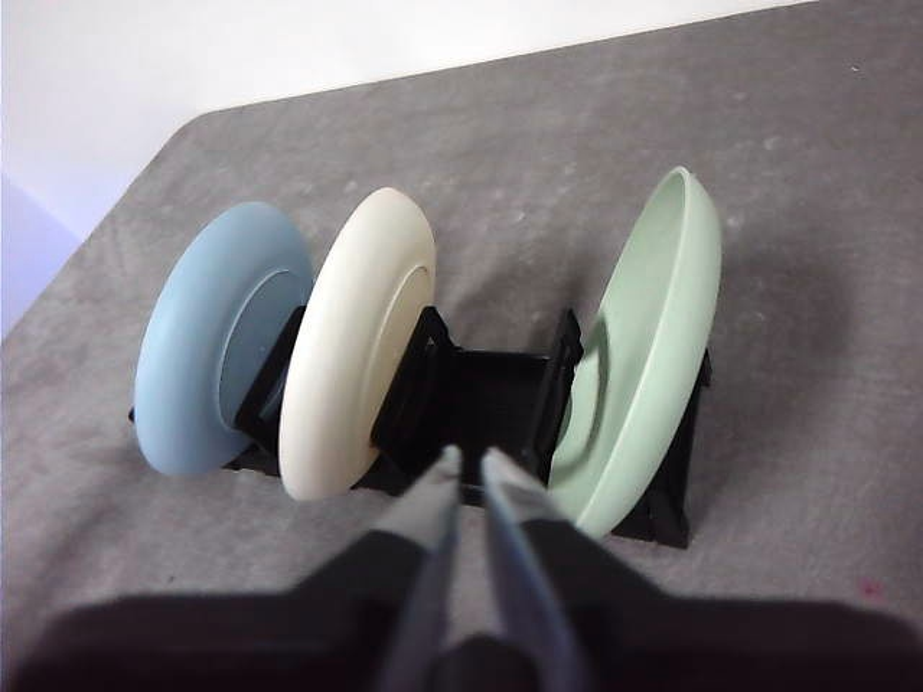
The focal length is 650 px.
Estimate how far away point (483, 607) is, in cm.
38.5
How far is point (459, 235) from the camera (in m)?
0.594
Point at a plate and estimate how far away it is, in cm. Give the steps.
Location: (232, 291)
Edges: (162, 472), (269, 206)
Apparent span = sqrt((269 - 162)^2 + (472 - 206)^2) = 287 px
Real span ≈ 18.6 cm
Depth = focal length * real span / apparent span = 650 * 18.6 / 287 = 42.1 cm
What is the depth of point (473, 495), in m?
0.121
